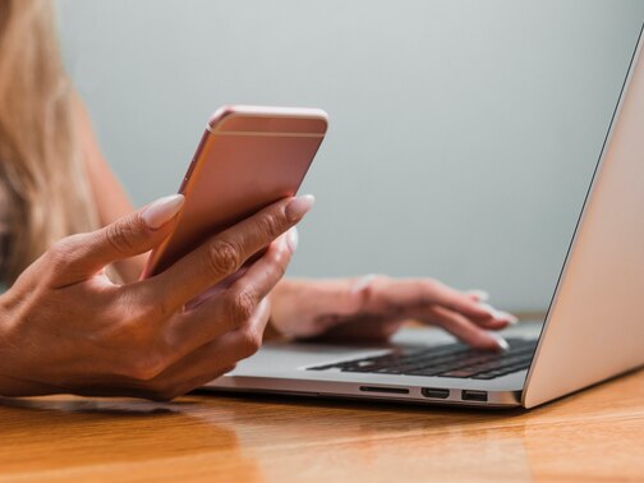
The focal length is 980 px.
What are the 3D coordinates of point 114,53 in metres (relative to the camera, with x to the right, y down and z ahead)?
(-0.40, -0.36, 1.87)

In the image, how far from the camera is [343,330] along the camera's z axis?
3.65 ft

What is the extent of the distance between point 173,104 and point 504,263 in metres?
0.74

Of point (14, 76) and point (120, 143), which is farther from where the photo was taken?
point (120, 143)

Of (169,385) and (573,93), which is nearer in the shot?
(169,385)

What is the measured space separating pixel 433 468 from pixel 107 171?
1127 mm

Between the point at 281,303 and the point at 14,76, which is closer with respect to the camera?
the point at 281,303

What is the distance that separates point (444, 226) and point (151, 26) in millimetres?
703

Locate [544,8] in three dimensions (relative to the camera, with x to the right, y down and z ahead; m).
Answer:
(0.47, -0.50, 2.07)

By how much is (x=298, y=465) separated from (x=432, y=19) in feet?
5.37

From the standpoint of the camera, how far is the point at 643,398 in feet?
2.45

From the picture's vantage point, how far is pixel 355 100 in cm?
198

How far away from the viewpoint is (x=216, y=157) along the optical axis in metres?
0.58

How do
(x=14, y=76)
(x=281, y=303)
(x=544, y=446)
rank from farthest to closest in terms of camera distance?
(x=14, y=76) > (x=281, y=303) > (x=544, y=446)

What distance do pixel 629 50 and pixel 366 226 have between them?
67cm

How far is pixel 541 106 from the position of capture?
2.09 metres

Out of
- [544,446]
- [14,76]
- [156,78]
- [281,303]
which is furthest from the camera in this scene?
[156,78]

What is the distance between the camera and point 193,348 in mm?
660

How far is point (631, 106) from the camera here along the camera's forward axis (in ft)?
1.92

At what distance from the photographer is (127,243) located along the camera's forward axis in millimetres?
591

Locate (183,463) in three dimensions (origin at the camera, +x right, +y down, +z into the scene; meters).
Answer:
(-0.07, 0.12, 0.52)

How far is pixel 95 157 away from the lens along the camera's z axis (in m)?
1.53

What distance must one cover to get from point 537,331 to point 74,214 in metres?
0.67
